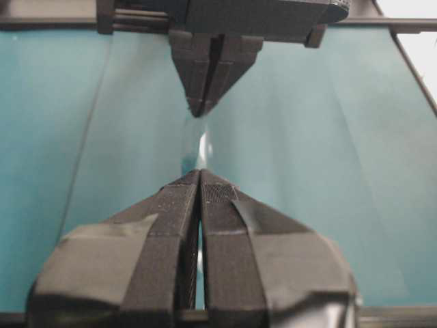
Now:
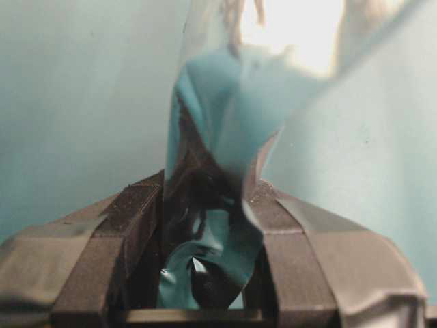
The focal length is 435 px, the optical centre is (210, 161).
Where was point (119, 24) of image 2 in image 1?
[151, 144]
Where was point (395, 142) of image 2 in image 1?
[274, 181]
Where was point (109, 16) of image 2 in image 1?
[146, 141]
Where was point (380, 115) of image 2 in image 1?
[268, 170]
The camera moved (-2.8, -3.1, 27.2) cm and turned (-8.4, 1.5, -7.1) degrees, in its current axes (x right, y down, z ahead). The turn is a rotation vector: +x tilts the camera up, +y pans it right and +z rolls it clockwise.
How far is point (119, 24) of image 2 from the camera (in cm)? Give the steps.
Match in image 1: (151, 144)
Lens distortion: small
Without the rotation = (151, 144) rotated by (8.4, -1.5, 7.1) degrees = (145, 71)
Disparity in y = 71 − 24 = 47 px
Pixels from centre = 71 − 161 = -90 px
Depth = (focal length × move down − pixels from centre × move ahead) ÷ disparity = (435 × (-3.1) − (-90) × 27.2) ÷ 47 = (-1348.5 − (-2448)) ÷ 47 = 1099.5 ÷ 47 = 23.4 cm
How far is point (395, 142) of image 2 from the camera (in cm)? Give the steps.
Match in image 1: (274, 181)
Lens distortion: small
Without the rotation = (274, 181) rotated by (8.4, -1.5, 7.1) degrees = (264, 124)
Disparity in x = 264 − 395 = -131 px
Pixels from centre = 264 − 210 = 54 px
Depth = (focal length × move right − pixels from centre × move ahead) ÷ disparity = (435 × (-2.8) − 54 × 27.2) ÷ (-131) = (-1218 − 1468.8) ÷ (-131) = -2686.8 ÷ (-131) = 20.5 cm
